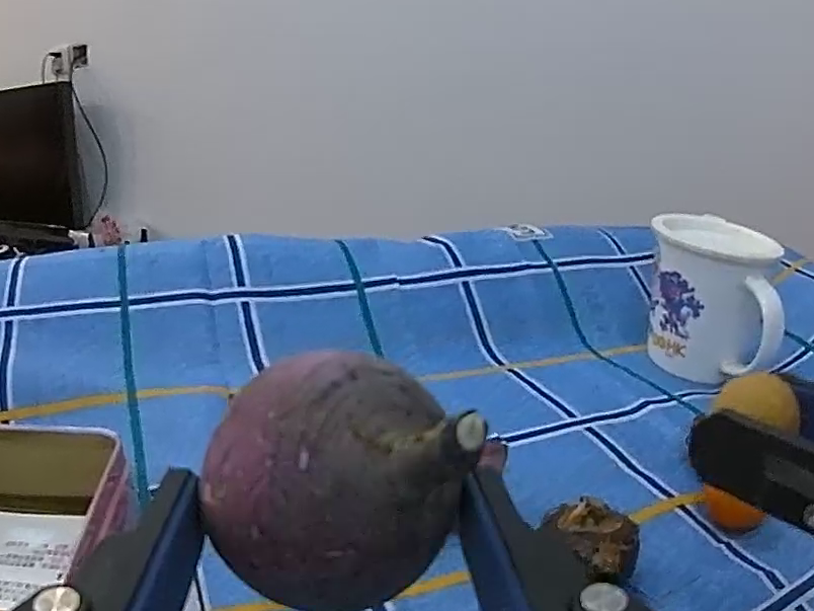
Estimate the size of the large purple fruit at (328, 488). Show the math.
Actual span ≈ 4.8 cm
Endpoints: (270, 598), (394, 365)
Span in the image = √((394 - 270)² + (598 - 365)²) = 264 px
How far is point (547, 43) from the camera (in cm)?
114.7
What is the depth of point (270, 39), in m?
1.391
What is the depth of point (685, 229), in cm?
37.8
